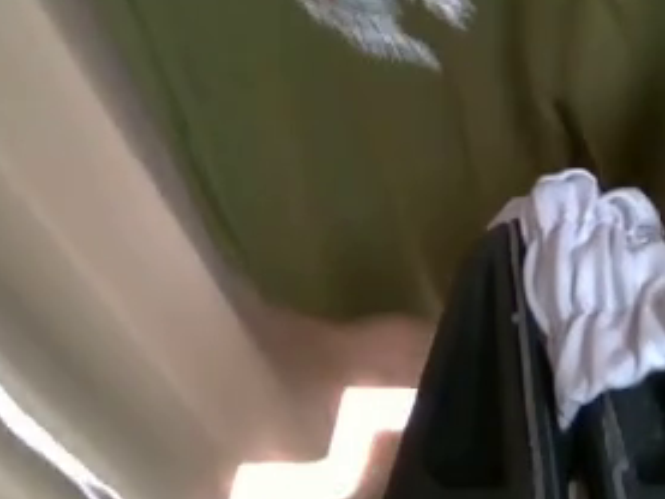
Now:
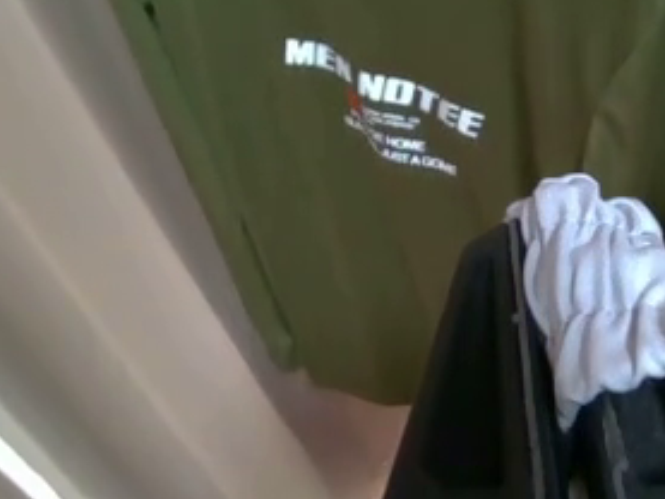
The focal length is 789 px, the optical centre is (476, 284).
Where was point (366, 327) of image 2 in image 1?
[329, 225]
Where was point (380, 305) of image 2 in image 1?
[345, 202]
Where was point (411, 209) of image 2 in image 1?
[380, 99]
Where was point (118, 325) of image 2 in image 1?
[62, 216]
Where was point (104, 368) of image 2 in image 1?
[47, 262]
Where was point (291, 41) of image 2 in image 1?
out of view
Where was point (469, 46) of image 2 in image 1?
out of view
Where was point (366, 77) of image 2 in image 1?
out of view
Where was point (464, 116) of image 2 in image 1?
out of view
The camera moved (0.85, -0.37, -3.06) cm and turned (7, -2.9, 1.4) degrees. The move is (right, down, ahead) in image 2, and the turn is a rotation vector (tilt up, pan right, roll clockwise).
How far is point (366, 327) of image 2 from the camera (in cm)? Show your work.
In image 1: (329, 225)
Lens distortion: small
Corrected for the turn = (329, 225) rotated by (-7, 2.9, -1.4) degrees = (370, 325)
Shift in x = 370 − 366 = 4 px, too small to triangulate
Depth ≈ 73.0 cm
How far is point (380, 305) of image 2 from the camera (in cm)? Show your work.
In image 1: (345, 202)
Lens distortion: small
Corrected for the turn = (345, 202) rotated by (-7, 2.9, -1.4) degrees = (386, 302)
Shift in x = 386 − 380 = 6 px, too small to triangulate
Depth ≈ 70.0 cm
